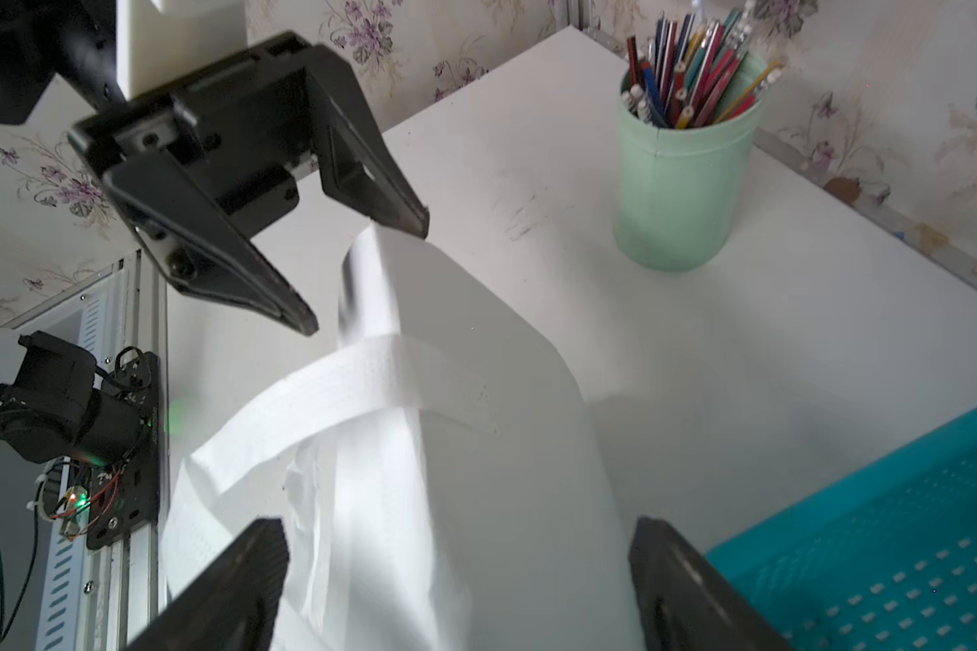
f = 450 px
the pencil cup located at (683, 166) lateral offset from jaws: right: 170 millimeters
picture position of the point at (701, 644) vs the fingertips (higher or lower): lower
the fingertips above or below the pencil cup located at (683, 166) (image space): below
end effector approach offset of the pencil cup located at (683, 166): 276 millimeters
